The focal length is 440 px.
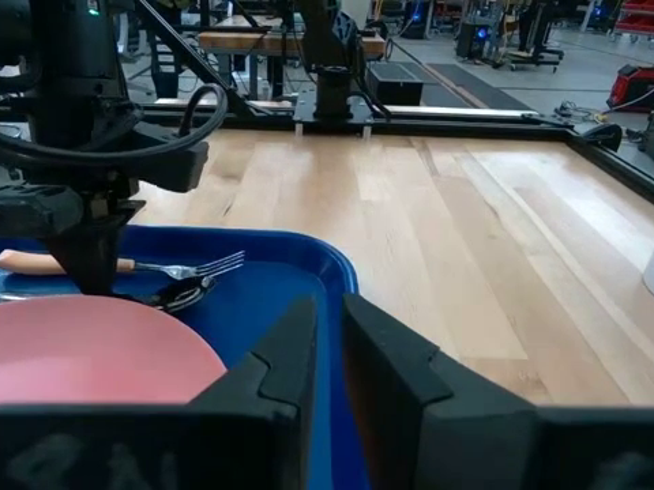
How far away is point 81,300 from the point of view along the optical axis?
25.7cm

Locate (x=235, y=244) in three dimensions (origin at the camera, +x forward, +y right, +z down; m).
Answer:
(0.364, -0.077, -0.001)

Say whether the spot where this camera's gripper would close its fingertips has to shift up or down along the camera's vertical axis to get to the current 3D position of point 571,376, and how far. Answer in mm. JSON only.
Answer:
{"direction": "down", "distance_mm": 65}

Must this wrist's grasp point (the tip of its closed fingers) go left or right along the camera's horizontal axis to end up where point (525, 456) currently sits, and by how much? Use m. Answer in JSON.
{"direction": "right", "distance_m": 0.018}

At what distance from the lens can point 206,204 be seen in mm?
459

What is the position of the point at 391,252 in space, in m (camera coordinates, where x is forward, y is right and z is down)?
(0.406, 0.057, 0.007)

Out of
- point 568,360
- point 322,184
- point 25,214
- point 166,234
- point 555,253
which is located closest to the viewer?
point 25,214

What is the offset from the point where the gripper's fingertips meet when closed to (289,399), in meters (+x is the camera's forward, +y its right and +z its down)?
(-0.050, -0.005, 0.003)

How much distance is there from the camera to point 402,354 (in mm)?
76

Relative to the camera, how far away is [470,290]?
36.6cm

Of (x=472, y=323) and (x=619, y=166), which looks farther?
(x=619, y=166)

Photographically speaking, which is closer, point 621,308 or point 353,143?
point 621,308

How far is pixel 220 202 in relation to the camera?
0.468m

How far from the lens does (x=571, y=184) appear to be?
58.7 centimetres

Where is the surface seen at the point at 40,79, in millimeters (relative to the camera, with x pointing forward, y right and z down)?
(227, -158, -91)

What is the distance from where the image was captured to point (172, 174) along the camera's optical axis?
0.861 ft

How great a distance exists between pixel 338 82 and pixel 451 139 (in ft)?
0.669

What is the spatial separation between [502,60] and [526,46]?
28.1 centimetres

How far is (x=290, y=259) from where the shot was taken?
0.366m

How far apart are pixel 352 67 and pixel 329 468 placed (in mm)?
584

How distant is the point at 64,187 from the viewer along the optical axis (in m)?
0.216

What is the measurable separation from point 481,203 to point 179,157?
1.229ft

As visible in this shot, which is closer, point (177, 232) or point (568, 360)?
point (568, 360)

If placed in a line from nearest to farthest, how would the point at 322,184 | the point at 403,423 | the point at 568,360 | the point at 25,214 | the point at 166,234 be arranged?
the point at 403,423, the point at 25,214, the point at 568,360, the point at 166,234, the point at 322,184

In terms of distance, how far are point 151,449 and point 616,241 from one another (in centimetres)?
52.4

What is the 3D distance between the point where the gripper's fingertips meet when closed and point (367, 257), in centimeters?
28.7

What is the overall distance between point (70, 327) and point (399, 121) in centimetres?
60.9
